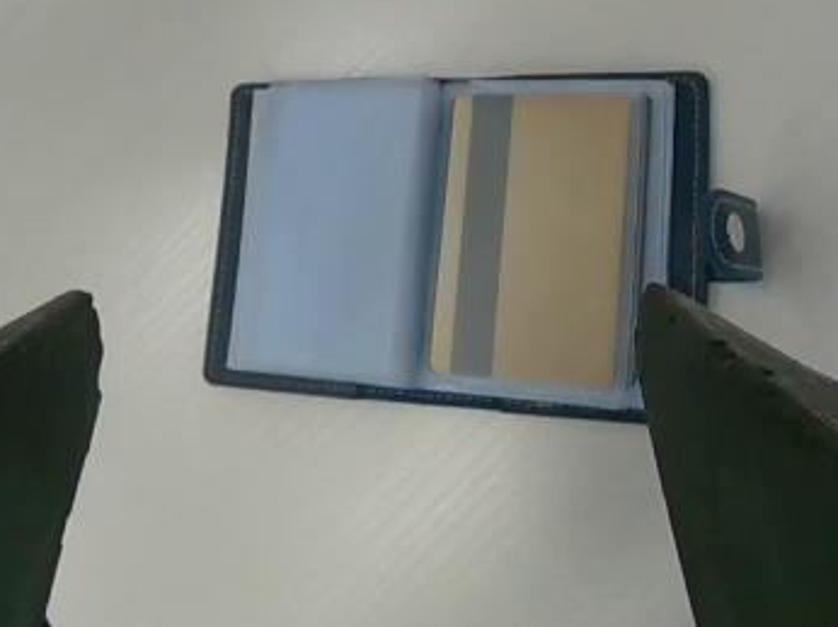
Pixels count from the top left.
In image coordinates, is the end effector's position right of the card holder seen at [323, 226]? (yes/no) Yes.
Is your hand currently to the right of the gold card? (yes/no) No.
